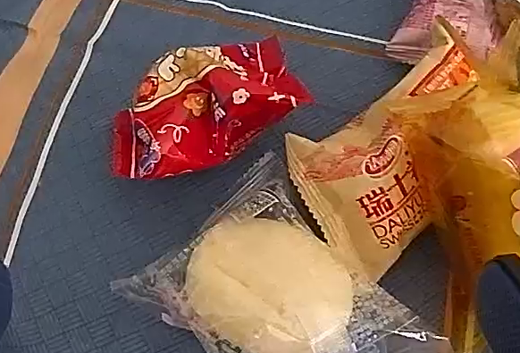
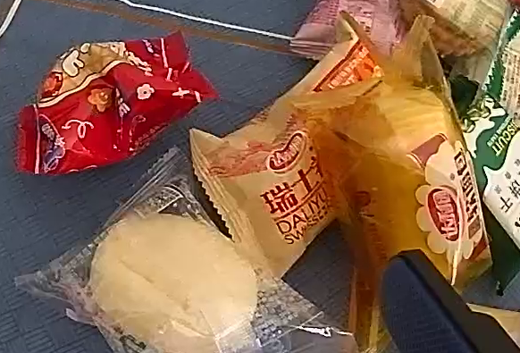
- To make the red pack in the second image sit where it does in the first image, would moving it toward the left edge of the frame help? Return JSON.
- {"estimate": "no"}
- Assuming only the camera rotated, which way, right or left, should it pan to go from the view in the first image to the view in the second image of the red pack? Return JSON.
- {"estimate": "right"}
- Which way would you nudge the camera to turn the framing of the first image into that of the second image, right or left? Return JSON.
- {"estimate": "right"}
